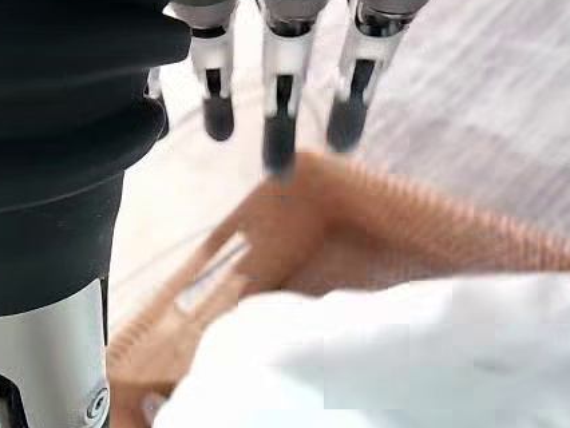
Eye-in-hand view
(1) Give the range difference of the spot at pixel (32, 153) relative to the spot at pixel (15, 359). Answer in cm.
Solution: -2.1cm
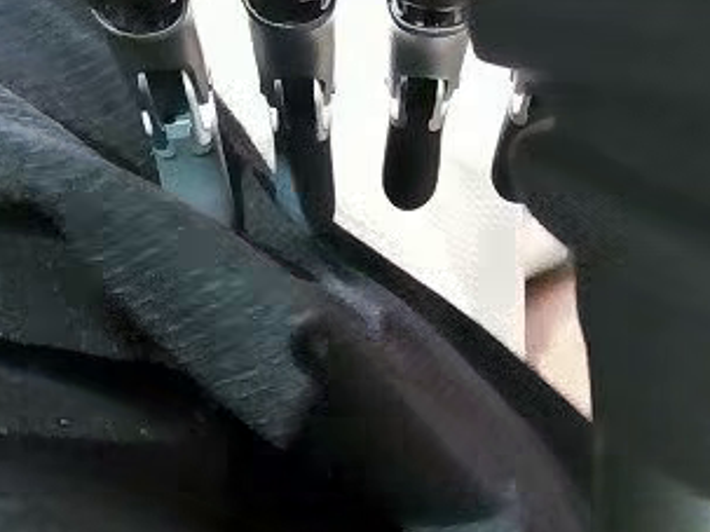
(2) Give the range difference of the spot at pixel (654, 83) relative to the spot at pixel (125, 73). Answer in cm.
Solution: -6.4cm
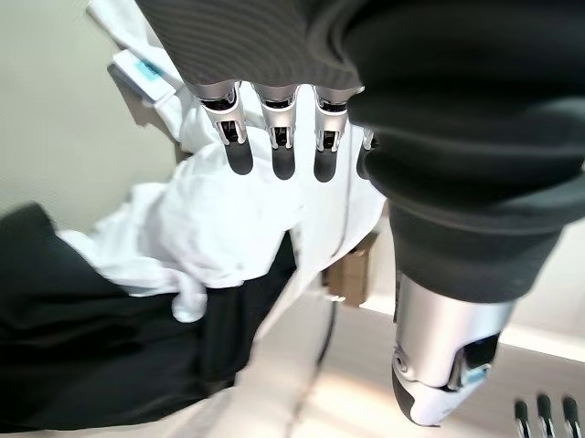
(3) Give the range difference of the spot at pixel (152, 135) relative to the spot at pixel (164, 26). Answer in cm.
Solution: 21.1cm
